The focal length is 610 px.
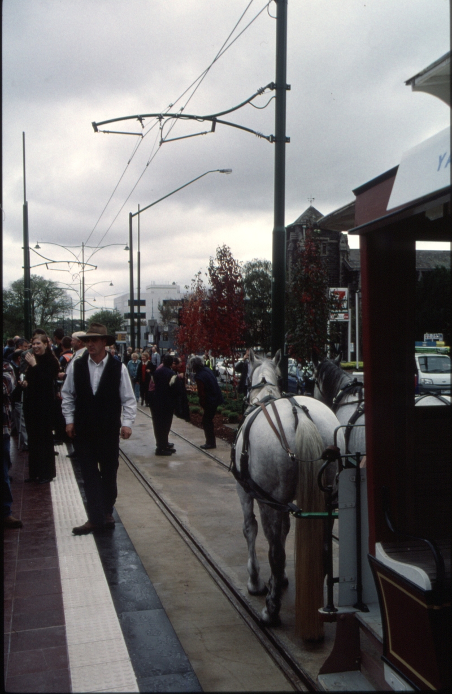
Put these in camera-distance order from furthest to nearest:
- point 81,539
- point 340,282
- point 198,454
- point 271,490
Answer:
point 340,282
point 198,454
point 81,539
point 271,490

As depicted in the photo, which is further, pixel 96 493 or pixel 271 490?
pixel 96 493

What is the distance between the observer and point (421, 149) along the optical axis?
7.71 feet

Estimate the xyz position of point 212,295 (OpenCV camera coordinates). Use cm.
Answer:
(-48, -178, 2080)

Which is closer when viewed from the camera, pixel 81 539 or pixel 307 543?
pixel 307 543

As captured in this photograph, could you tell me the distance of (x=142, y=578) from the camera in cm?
504

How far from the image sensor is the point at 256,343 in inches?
1718

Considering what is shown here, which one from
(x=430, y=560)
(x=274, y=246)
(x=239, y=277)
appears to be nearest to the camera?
(x=430, y=560)

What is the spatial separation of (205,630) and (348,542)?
1.43 metres

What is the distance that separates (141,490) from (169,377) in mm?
3027

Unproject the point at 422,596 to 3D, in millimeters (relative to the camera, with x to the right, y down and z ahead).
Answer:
(798, 1011, 2453)

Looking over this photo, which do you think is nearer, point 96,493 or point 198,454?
point 96,493

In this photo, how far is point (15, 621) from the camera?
4.13 m

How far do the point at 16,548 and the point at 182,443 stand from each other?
6.86 metres

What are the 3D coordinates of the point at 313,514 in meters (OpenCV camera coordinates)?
(0.55, 1.05, 3.80)

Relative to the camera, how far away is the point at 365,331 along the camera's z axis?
3.09 meters

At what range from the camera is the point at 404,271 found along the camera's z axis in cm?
310

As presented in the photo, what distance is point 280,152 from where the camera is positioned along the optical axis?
775 cm

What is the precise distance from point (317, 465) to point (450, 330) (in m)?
1.49

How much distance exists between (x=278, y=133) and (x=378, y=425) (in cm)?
561

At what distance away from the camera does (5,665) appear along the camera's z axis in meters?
3.54

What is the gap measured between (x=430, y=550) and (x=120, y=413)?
4.06 metres

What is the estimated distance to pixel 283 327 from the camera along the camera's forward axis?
7762 mm
